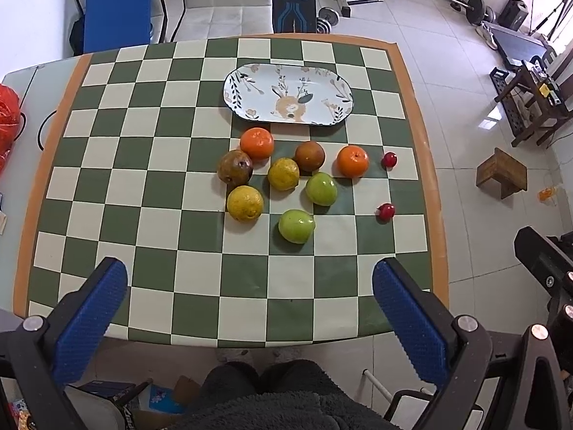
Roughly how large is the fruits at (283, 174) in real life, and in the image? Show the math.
Actual span ≈ 5.9 cm
Edge pixels: (281, 158), (286, 191)
Span in the image = sqrt((286 - 281)^2 + (191 - 158)^2) = 33 px
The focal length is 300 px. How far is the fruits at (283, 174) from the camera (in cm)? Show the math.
Distance from the camera = focal length * actual span / span in the image = 300 * 5.9 / 33 = 53.6 cm
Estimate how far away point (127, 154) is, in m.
0.59
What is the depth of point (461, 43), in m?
1.85
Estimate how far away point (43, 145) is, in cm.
61.0
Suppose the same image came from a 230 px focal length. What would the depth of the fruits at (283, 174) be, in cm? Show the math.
Distance from the camera = focal length * actual span / span in the image = 230 * 5.9 / 33 = 41.1 cm
